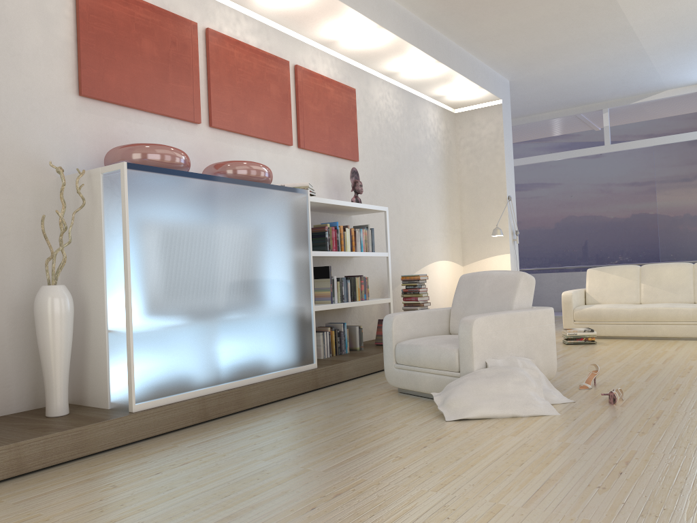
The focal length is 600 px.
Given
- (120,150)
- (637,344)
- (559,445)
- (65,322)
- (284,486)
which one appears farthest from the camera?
(637,344)

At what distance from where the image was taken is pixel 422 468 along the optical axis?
2.66m

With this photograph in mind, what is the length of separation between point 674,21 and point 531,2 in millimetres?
1925

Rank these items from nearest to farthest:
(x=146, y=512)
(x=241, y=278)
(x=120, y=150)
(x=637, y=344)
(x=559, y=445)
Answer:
(x=146, y=512) < (x=559, y=445) < (x=120, y=150) < (x=241, y=278) < (x=637, y=344)

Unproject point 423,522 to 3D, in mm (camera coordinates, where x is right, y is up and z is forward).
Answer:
(259, -897, 2075)

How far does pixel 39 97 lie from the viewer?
3690mm

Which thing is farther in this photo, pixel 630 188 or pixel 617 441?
pixel 630 188

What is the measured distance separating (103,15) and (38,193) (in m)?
1.31

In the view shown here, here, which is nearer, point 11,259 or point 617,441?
point 617,441

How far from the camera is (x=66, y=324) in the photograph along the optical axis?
3.34 meters

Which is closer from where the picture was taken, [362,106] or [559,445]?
[559,445]

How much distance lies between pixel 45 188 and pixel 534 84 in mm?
7295

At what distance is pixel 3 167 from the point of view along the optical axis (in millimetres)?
3491

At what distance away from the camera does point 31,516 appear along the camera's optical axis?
7.54 feet

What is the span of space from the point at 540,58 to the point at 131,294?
6.46 metres

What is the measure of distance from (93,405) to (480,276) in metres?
2.82

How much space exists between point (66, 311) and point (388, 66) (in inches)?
188

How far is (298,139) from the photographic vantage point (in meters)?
5.73

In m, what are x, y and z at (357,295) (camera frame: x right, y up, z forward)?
(0.08, -0.33, 5.73)

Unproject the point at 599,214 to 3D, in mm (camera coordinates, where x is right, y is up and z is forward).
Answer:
(6297, 1188, 15154)

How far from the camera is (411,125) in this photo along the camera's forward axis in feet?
25.1

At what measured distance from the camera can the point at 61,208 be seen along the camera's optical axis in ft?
12.2

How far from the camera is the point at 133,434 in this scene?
10.8 feet
